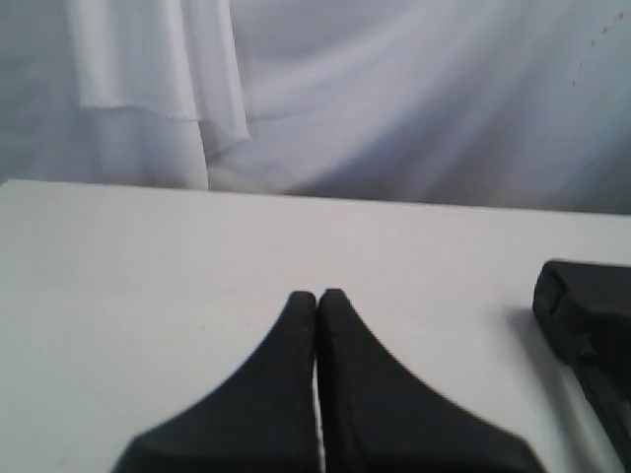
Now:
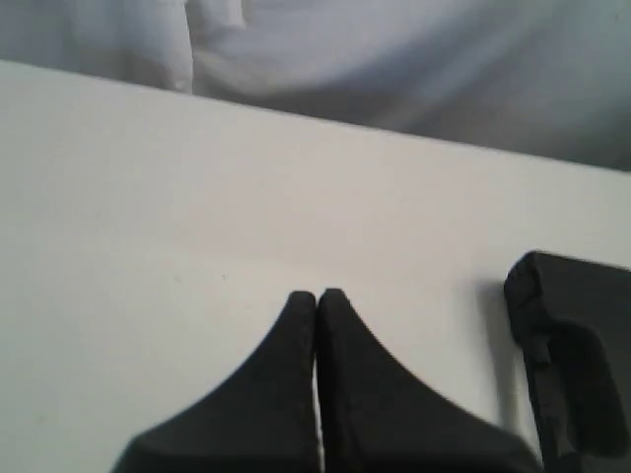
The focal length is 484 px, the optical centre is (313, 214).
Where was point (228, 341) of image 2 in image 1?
hidden
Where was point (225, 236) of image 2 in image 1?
[242, 285]
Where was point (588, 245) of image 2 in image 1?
hidden
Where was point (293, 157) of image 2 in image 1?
[304, 224]
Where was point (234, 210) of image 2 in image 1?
[250, 266]
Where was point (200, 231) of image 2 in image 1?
[218, 283]
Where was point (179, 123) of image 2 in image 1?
[196, 207]
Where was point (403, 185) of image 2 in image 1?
[414, 238]
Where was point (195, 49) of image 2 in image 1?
[210, 165]
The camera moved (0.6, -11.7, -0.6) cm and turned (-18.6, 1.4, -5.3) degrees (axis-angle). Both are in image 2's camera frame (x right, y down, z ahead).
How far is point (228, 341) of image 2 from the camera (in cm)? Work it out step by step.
Match in image 1: hidden, so can't triangulate
Estimated depth ≈ 40.9 cm
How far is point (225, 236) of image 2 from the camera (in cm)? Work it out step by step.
Match in image 1: (242, 285)
Lens distortion: small
Without the rotation = (242, 285) rotated by (18.6, -1.4, 5.3) degrees = (230, 119)
Shift in y = 119 − 236 = -117 px
Pixels from centre = 119 − 214 = -95 px
Depth = (focal length × move down − pixels from centre × move ahead) ÷ shift = (484 × (-11.7) − (-95) × (-0.6)) ÷ (-117) = (-5662.8 − 57) ÷ (-117) = -5719.8 ÷ (-117) = 48.9 cm
